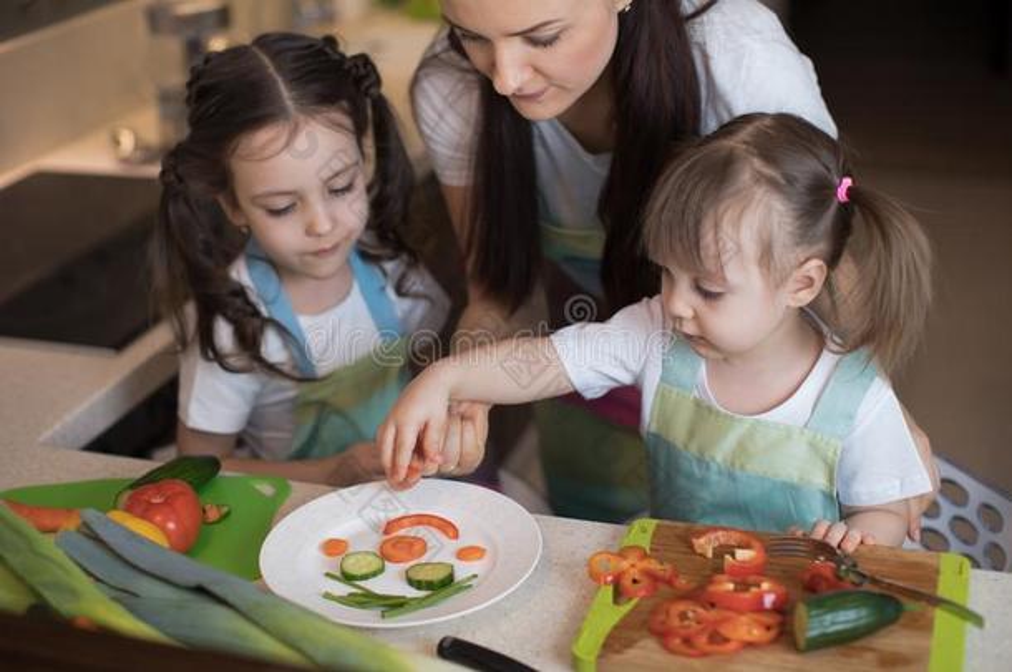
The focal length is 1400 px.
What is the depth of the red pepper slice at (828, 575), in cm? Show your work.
Endpoints: (803, 588), (849, 580)
Real size ≈ 3.5 cm
Apparent size = √((849 − 803)² + (588 − 580)²) = 47 px
Depth = focal length × real size / apparent size = 1400 × 3.5 / 47 = 104.3 cm
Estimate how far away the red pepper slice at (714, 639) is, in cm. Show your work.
Endpoints: (690, 644), (745, 644)
Real size ≈ 3.9 cm
Apparent size = 745 − 690 = 55 px
Depth = focal length × real size / apparent size = 1400 × 3.9 / 55 = 99.3 cm
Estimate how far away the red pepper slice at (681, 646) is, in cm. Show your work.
Endpoints: (661, 645), (706, 652)
Real size ≈ 3.3 cm
Apparent size = √((706 − 661)² + (652 − 645)²) = 46 px
Depth = focal length × real size / apparent size = 1400 × 3.3 / 46 = 100.4 cm
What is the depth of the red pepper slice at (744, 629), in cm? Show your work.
Endpoints: (715, 629), (780, 629)
Real size ≈ 4.8 cm
Apparent size = 780 − 715 = 65 px
Depth = focal length × real size / apparent size = 1400 × 4.8 / 65 = 103.4 cm
